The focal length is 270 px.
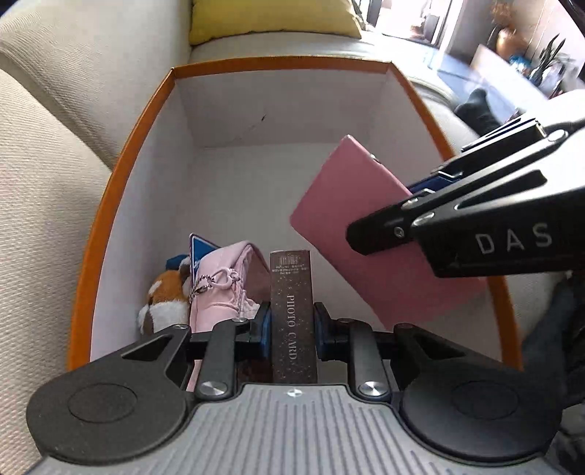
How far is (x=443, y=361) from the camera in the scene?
2.62 inches

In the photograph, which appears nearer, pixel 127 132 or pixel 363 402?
pixel 363 402

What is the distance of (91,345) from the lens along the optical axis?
12.6 cm

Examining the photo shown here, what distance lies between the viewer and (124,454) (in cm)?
3.5

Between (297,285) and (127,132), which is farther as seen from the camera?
(127,132)

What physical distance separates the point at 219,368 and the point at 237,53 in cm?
50.5

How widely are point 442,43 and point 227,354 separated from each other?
267.8 cm

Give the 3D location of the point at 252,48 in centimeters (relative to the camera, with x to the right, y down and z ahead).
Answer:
(-7.3, -36.8, 39.6)

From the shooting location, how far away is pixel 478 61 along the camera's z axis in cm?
145.5

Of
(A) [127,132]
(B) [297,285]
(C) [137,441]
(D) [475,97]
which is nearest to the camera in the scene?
(C) [137,441]

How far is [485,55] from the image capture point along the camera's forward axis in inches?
53.43

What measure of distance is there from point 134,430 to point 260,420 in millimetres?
28

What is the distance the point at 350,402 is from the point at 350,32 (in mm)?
702

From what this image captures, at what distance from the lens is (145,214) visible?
208mm

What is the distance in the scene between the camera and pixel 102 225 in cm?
15.5

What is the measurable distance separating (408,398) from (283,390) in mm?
32

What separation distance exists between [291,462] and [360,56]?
0.573 m

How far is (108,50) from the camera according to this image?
0.224 meters

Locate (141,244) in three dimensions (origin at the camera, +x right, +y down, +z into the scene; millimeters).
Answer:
(-123, -5, 200)

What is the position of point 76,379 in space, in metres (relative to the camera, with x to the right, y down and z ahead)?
(-0.060, 0.035, 0.052)

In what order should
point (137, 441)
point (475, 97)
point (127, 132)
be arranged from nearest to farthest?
point (137, 441) < point (127, 132) < point (475, 97)

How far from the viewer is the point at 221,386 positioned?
0.207ft

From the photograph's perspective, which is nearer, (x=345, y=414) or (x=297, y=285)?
(x=345, y=414)
